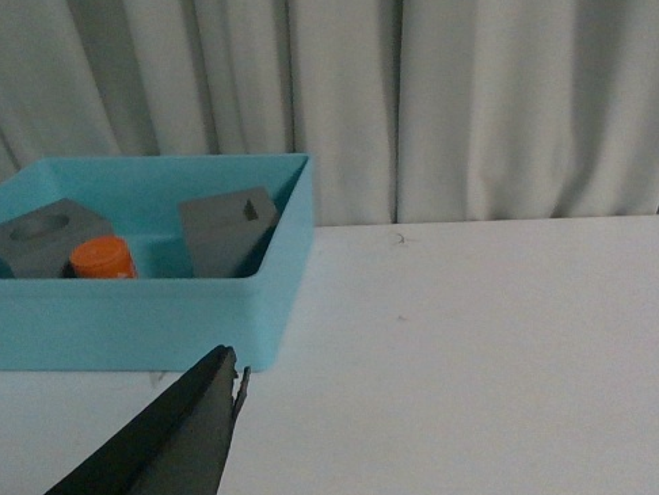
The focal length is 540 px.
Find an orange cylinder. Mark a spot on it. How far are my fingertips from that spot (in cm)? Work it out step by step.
Where the fingertips would meet: at (431, 350), depth ≈ 10.0 cm
Orange cylinder: at (103, 256), depth ≈ 47.3 cm
Forward = object depth - fingertip depth = 47.3 - 10.0 = 37.3 cm
Right of the fingertips ≈ -25.9 cm
Down from the fingertips ≈ 0.2 cm
Distance = √(forward² + right² + down²) = √(37.3² + (-25.9)² + 0.2²) = 45.4 cm
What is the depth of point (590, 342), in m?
0.48
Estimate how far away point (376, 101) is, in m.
0.58
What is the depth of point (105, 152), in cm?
60.9
